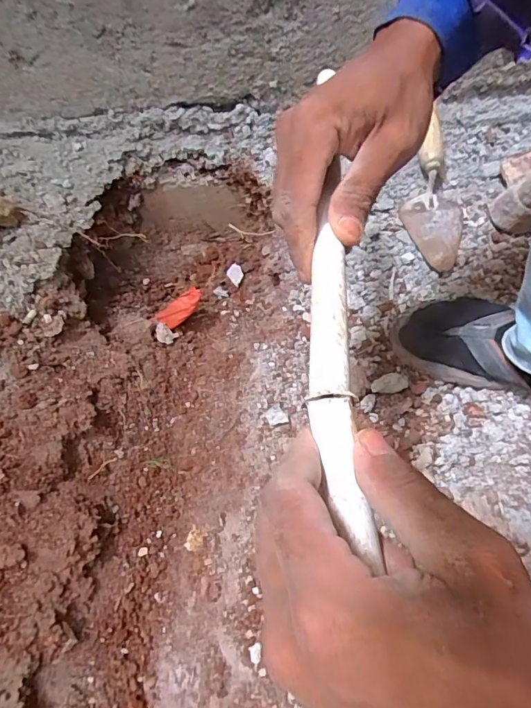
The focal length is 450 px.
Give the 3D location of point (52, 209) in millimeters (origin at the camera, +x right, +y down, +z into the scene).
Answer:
(-311, -210, 662)

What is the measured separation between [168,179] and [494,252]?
504 millimetres

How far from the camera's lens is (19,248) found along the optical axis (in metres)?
0.628

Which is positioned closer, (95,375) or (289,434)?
(289,434)

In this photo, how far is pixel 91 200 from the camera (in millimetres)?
683

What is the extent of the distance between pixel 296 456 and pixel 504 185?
0.648m

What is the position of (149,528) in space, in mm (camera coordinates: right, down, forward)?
(-146, 220, 569)

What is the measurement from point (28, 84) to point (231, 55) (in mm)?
288

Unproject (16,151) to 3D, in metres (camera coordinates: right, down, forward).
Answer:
(-0.380, -0.308, 0.692)

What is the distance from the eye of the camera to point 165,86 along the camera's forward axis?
651 mm

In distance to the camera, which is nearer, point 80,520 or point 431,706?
point 431,706

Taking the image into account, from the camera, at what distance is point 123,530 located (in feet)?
1.809

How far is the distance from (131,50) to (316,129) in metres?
0.495

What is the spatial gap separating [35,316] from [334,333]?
1.601 feet

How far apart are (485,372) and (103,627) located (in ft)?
1.661

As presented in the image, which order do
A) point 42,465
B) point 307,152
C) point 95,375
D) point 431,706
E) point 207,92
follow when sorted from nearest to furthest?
point 431,706, point 307,152, point 42,465, point 95,375, point 207,92

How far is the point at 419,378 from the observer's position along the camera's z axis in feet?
1.723

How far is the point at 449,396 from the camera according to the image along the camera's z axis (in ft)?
1.674

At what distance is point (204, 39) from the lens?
603mm

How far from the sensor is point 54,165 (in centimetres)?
68.6

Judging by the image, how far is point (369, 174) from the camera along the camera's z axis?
270 mm

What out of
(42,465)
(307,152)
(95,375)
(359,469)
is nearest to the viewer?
(359,469)

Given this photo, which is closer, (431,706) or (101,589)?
(431,706)
